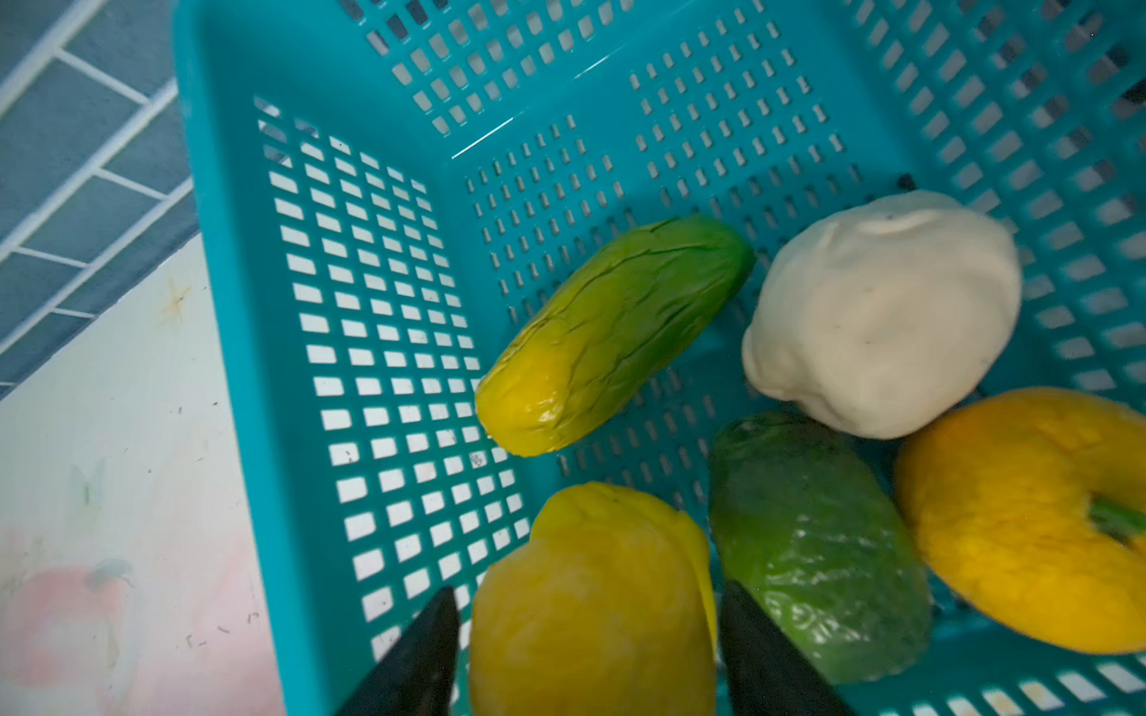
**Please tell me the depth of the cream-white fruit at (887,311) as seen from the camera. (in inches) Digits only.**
4.2

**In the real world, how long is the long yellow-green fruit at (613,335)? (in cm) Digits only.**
11.4

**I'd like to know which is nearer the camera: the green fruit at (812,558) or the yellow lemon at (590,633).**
yellow lemon

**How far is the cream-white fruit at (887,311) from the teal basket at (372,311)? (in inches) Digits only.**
6.6

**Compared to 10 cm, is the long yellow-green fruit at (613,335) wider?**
nope

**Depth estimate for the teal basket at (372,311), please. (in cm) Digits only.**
15.4

